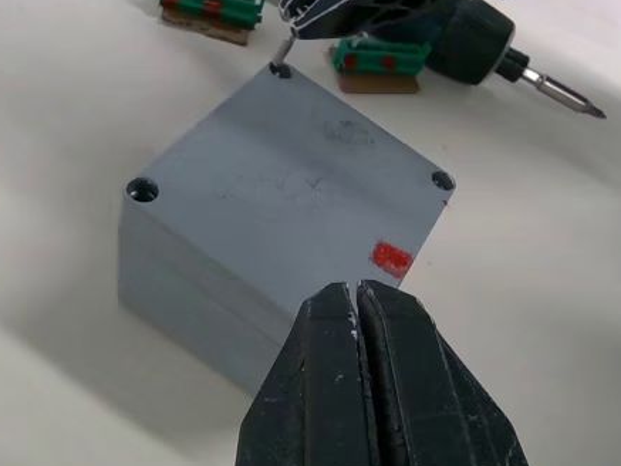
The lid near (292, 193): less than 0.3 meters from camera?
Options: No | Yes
Yes
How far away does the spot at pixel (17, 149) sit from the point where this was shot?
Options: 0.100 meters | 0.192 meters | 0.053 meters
0.192 meters
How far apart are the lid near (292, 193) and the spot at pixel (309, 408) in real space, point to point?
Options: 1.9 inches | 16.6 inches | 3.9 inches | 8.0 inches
3.9 inches
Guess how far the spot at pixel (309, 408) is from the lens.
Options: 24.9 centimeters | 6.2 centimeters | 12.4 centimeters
6.2 centimeters
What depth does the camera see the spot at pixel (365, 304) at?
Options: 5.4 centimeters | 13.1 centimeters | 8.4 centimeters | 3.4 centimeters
8.4 centimeters
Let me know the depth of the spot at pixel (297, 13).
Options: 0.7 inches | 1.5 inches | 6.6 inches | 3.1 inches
6.6 inches
